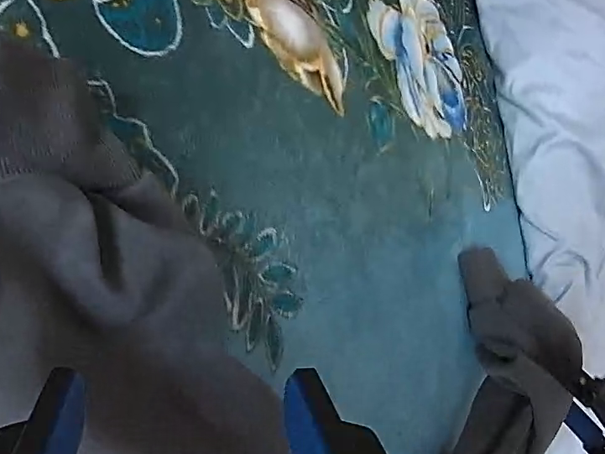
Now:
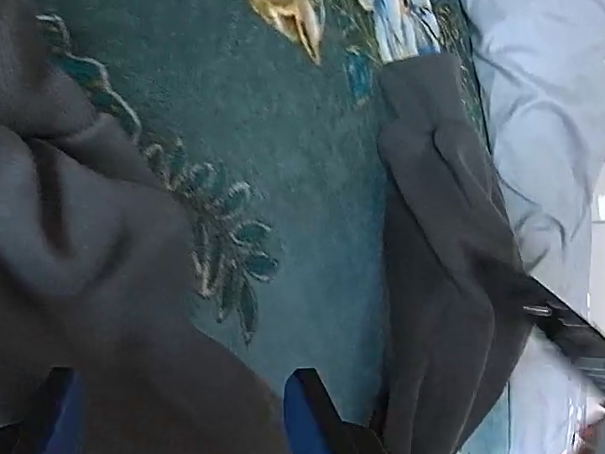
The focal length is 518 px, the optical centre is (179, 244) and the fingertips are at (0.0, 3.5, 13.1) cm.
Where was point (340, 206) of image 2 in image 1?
[362, 248]
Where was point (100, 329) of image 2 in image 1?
[146, 353]
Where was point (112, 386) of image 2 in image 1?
[154, 402]
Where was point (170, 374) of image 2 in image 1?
[203, 395]
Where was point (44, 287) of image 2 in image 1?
[102, 317]
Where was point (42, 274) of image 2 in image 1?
[100, 306]
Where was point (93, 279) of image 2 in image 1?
[141, 311]
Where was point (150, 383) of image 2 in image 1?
[185, 402]
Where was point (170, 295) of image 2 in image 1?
[204, 326]
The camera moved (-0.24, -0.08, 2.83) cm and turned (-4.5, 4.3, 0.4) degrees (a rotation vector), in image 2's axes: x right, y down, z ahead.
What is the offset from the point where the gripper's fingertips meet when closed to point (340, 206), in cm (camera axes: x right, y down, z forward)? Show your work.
Same point in image 1: (362, 248)
Lens distortion: too large to triangulate
Depth by eye ≈ 30.0 cm
Right of the camera ≈ 9.7 cm
Down from the camera ≈ -2.3 cm
Offset = (right, down, depth) - fingertips = (9.7, -2.3, 30.0) - (0.0, 3.5, 13.1) = (9.7, -5.8, 16.9) cm
Between the fingers? no
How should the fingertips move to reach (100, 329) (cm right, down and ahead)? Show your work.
Same point in image 1: (146, 353)
Lens distortion: too large to triangulate
Depth by eye ≈ 14.9 cm
Right of the camera = (x - centre x) * depth / focal length = (100 - 179) * 14.9 / 518 = -2.3 cm
Down from the camera = (y - centre y) * depth / focal length = (329 - 244) * 14.9 / 518 = 2.4 cm
Offset = (right, down, depth) - fingertips = (-2.3, 2.4, 14.9) - (0.0, 3.5, 13.1) = (-2.3, -1.1, 1.8) cm
Between the fingers? no
